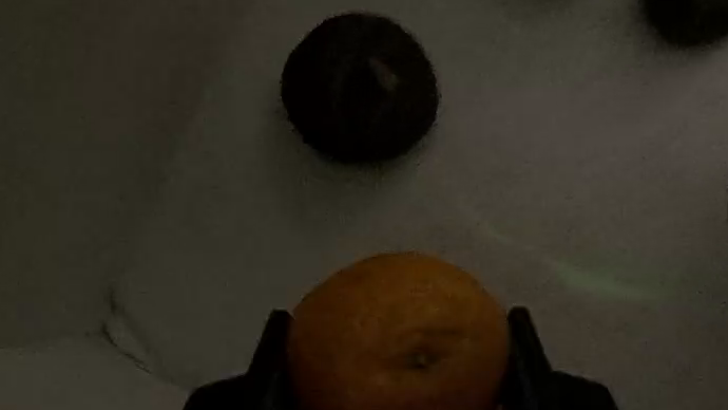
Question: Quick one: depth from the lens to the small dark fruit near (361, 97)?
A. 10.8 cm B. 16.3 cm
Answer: B

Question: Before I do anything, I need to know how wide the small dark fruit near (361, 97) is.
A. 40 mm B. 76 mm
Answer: A

